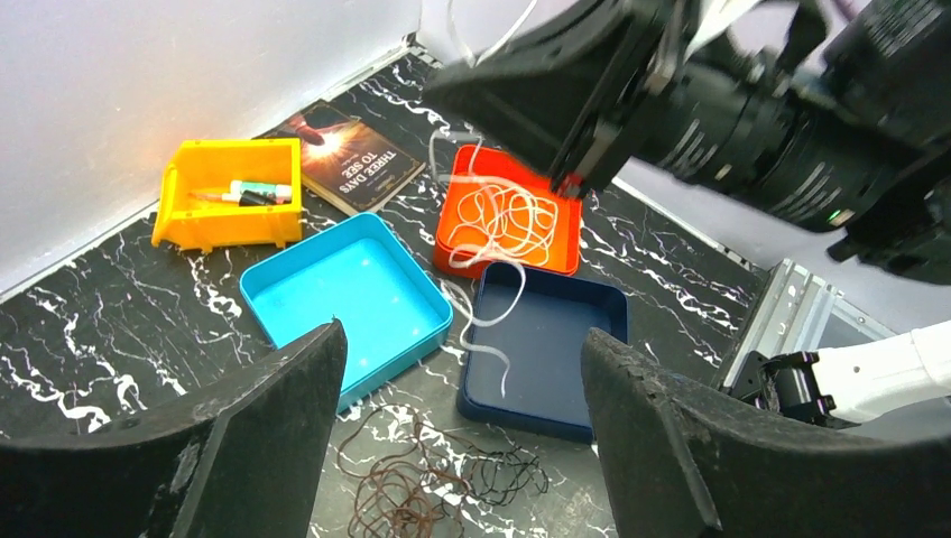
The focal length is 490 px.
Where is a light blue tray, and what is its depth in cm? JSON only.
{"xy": [348, 277], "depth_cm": 61.9}
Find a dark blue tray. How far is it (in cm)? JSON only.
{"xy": [565, 305], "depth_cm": 64.3}
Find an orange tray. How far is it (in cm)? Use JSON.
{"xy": [563, 258], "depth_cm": 67.8}
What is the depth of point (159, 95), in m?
0.58
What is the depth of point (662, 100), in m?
0.18
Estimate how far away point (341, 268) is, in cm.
62.4
